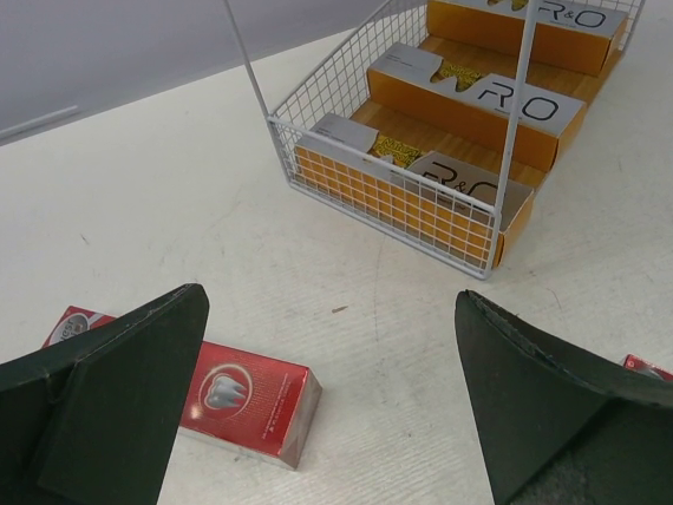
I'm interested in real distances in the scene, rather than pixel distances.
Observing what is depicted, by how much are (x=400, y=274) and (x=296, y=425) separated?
0.139 m

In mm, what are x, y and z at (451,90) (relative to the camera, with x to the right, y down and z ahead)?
(97, -137, 388)

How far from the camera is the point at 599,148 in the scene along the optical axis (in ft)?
1.300

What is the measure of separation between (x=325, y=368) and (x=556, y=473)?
0.835ft

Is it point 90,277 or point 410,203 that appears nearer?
point 410,203

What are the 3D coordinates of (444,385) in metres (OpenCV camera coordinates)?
(0.072, 0.088, 0.308)

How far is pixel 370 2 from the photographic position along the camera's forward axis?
1.932ft

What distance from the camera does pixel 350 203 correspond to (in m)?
0.391

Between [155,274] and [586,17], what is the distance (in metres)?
0.450

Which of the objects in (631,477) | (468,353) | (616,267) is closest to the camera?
(631,477)

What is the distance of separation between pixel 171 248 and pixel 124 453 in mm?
332

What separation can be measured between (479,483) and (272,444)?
4.91 inches

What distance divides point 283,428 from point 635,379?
0.726 ft

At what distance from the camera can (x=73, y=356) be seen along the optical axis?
8.6 centimetres

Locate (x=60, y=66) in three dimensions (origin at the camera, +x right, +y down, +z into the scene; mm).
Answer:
(-318, -215, 533)

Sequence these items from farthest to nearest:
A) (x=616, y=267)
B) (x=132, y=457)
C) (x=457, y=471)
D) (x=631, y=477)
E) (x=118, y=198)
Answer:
(x=118, y=198) > (x=616, y=267) > (x=457, y=471) > (x=132, y=457) > (x=631, y=477)

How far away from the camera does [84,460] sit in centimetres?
8.2

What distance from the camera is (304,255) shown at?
0.384 metres

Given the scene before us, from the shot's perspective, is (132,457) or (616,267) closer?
(132,457)

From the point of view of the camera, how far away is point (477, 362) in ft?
0.412

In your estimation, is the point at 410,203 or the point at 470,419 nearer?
the point at 470,419

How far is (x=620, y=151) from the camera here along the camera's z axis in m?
0.391

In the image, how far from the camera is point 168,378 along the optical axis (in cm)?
12.0
